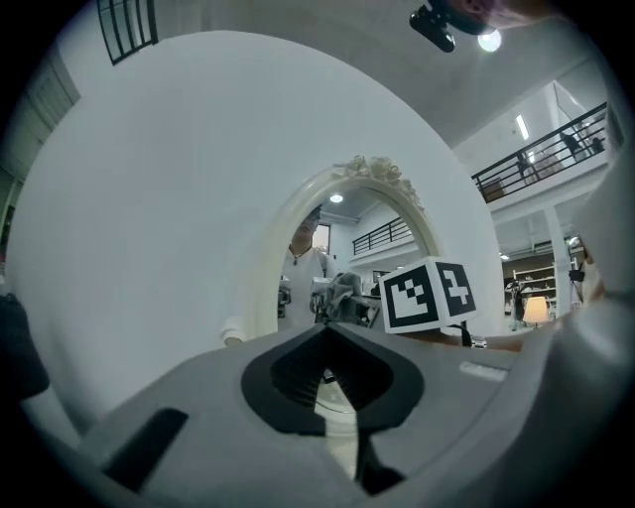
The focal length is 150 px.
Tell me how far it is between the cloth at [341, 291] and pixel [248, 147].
355 millimeters.
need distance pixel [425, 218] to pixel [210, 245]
528 millimeters.
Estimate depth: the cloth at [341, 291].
266 millimeters.
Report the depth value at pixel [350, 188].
345 millimeters.
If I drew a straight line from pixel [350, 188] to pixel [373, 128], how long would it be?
338 millimeters.
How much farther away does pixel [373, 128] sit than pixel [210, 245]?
232 millimeters.
